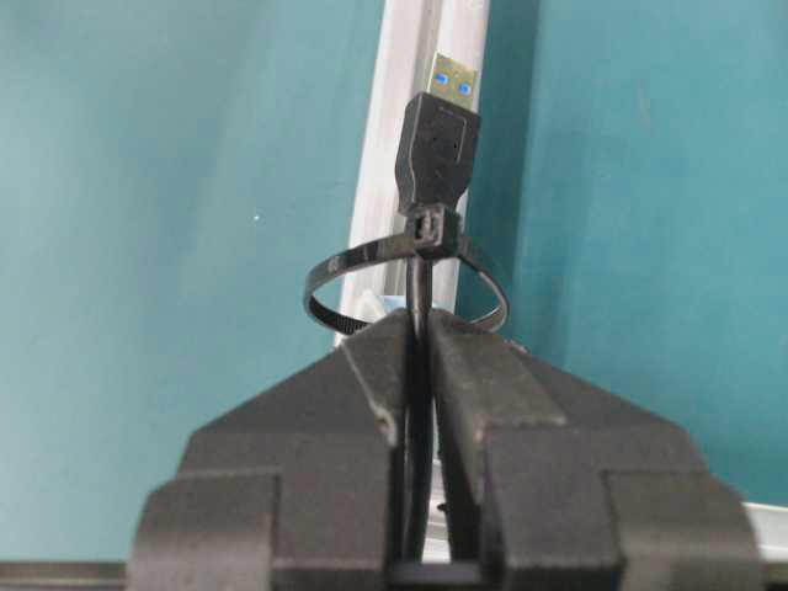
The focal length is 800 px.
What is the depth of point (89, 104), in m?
0.246
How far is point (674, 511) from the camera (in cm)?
7.8
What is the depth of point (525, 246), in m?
0.245
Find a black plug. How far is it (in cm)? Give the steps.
Position in the image: (437, 140)
Endpoints: (398, 151), (472, 162)
Size in pixels = sqrt((472 - 398)^2 + (162 - 151)^2) = 75 px
Actual size: about 1.4 cm
Distance = focal length * actual size / size in pixels = 800 * 1.4 / 75 = 14.9 cm
